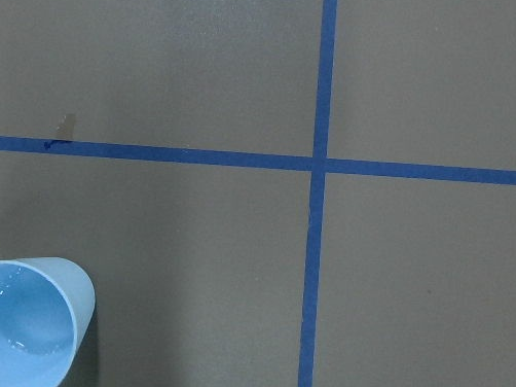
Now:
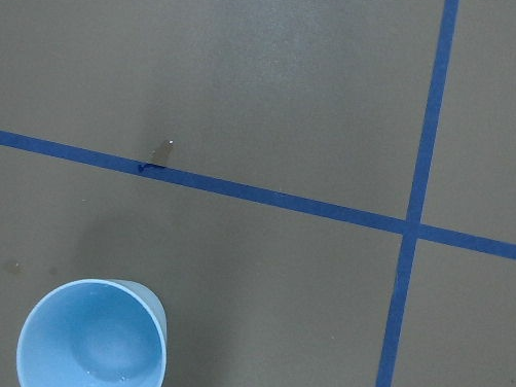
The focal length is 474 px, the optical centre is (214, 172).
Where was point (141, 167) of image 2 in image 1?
[47, 144]
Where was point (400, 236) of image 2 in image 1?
[309, 173]
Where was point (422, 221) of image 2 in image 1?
[329, 156]
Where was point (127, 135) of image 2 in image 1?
[28, 114]
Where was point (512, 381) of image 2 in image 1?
[429, 292]
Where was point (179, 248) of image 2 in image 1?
[97, 218]
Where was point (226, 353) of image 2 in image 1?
[158, 310]
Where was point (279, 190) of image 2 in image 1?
[186, 147]
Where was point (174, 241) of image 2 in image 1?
[91, 212]
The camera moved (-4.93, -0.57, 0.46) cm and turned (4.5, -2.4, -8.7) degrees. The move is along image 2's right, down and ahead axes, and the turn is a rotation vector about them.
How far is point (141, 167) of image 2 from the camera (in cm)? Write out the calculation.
In image 1: (47, 144)
Lens distortion: small
Without the rotation = (47, 144) rotated by (-4.5, 2.4, 8.7) degrees = (73, 158)
Shift in x = 73 − 141 = -68 px
Pixels from centre = 73 − 214 = -141 px
Depth = (focal length × move right − pixels from centre × move ahead) ÷ shift = (474 × (-4.93) − (-141) × 0.46) ÷ (-68) = (-2336.82 − (-64.86)) ÷ (-68) = -2271.96 ÷ (-68) = 33.4 cm
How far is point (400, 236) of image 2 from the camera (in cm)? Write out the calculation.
In image 1: (309, 173)
Lens distortion: small
Without the rotation = (309, 173) rotated by (-4.5, 2.4, 8.7) degrees = (326, 226)
Shift in x = 326 − 400 = -74 px
Pixels from centre = 326 − 214 = 112 px
Depth = (focal length × move right − pixels from centre × move ahead) ÷ shift = (474 × (-4.93) − 112 × 0.46) ÷ (-74) = (-2336.82 − 51.52) ÷ (-74) = -2388.34 ÷ (-74) = 32.3 cm
